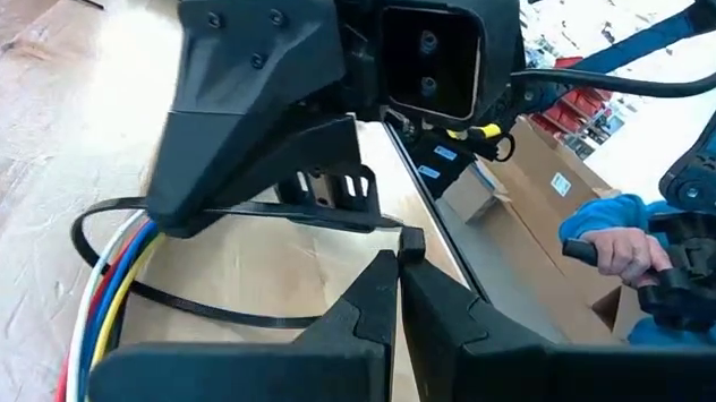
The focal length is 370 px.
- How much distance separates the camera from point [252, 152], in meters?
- 0.12 m.
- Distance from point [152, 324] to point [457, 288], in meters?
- 0.12 m.
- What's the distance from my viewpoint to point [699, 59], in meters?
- 2.30 m.
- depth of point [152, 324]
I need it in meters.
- 0.14 m.
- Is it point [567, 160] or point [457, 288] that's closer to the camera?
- Point [457, 288].
